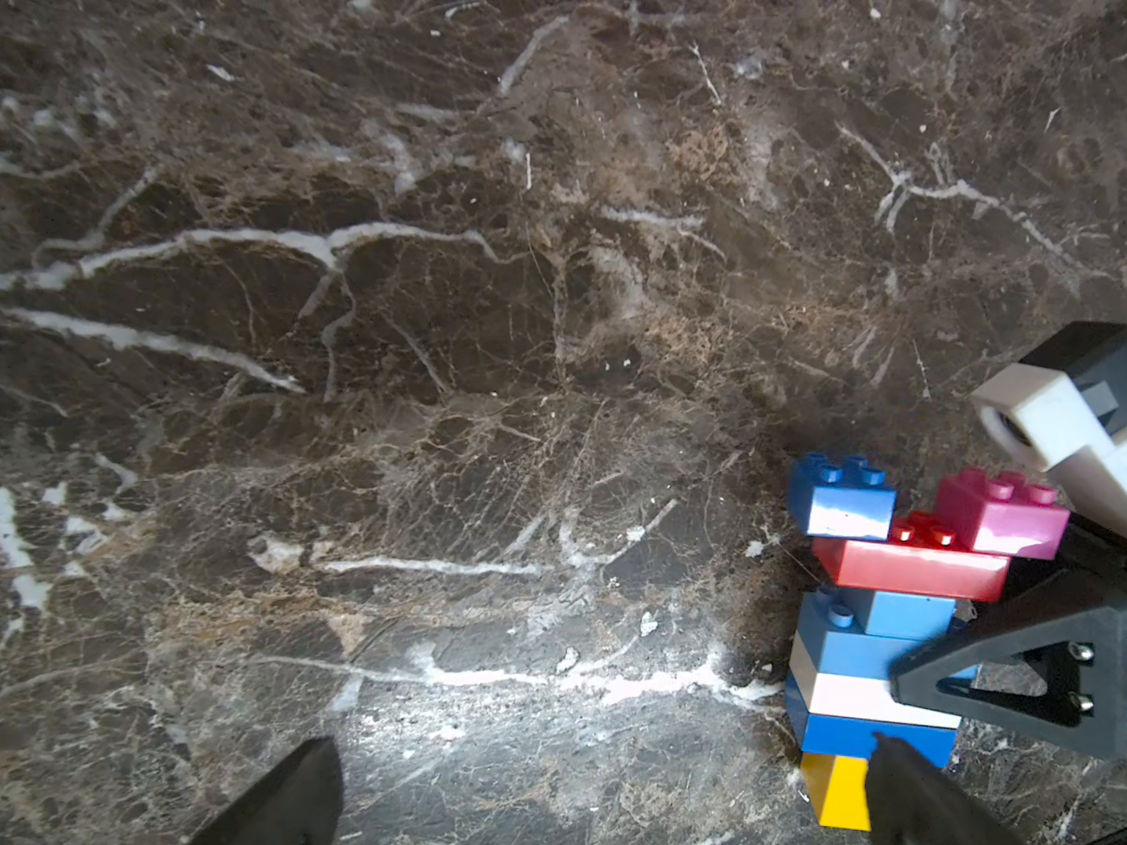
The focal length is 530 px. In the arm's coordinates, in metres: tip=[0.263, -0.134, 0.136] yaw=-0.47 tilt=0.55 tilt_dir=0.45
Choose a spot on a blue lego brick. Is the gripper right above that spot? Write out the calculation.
Blue lego brick: at (841, 502)
Spot straight below the gripper: (495, 592)
Offset right in the image ≈ 0.122 m
Offset up in the image ≈ 0.035 m
Image right, in the arm's axes = (cos(yaw), sin(yaw)) = (cos(-0.47), sin(-0.47)) = (0.892, -0.453)
Image up, in the arm's axes = (-sin(yaw), cos(yaw)) = (0.453, 0.892)
Move = offset right × image right + offset up × image up = 0.122 × (0.892, -0.453) + 0.035 × (0.453, 0.892) = (0.125, -0.024) m
Target = tip + move = (0.263, -0.134) + (0.125, -0.024) = (0.388, -0.158) m
Length of the move = √(0.125² + (-0.024)²) = 0.127 m
Lined up (within 0.02 m)? 0.127 ≥ 0.02, so no
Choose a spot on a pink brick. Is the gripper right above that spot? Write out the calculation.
Pink brick: at (1004, 516)
Spot straight below the gripper: (495, 592)
Offset right in the image ≈ 0.176 m
Offset up in the image ≈ 0.031 m
Image right, in the arm's axes = (cos(yaw), sin(yaw)) = (cos(-0.47), sin(-0.47)) = (0.892, -0.453)
Image up, in the arm's axes = (-sin(yaw), cos(yaw)) = (0.453, 0.892)
Move = offset right × image right + offset up × image up = 0.176 × (0.892, -0.453) + 0.031 × (0.453, 0.892) = (0.171, -0.052) m
Target = tip + move = (0.263, -0.134) + (0.171, -0.052) = (0.434, -0.186) m
Length of the move = √(0.171² + (-0.052)²) = 0.179 m
Lined up (within 0.02 m)? 0.179 ≥ 0.02, so no
